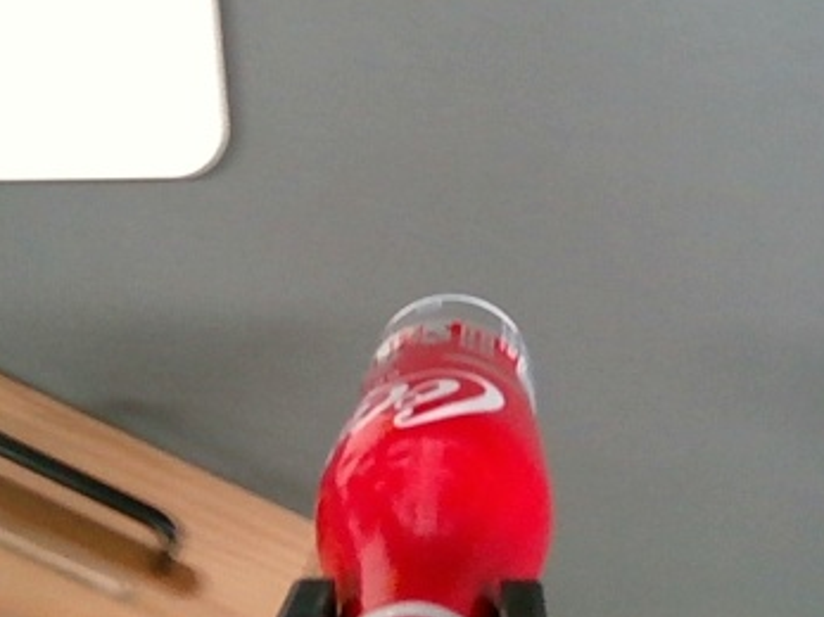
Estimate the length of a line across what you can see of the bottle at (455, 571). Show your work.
Physical span ≈ 4.0 cm
Edge pixels: (323, 570), (539, 572)
Span in the image = √((539 − 323)² + (572 − 570)²) = 216 px
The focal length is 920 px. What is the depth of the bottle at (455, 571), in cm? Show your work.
Depth = focal length × physical span / span in the image = 920 × 4.0 / 216 = 17.0 cm
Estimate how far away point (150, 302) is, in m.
0.611
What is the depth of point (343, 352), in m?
0.621
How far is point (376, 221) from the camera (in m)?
0.597
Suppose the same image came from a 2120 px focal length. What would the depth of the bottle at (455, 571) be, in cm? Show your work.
Depth = focal length × physical span / span in the image = 2120 × 4.0 / 216 = 39.3 cm
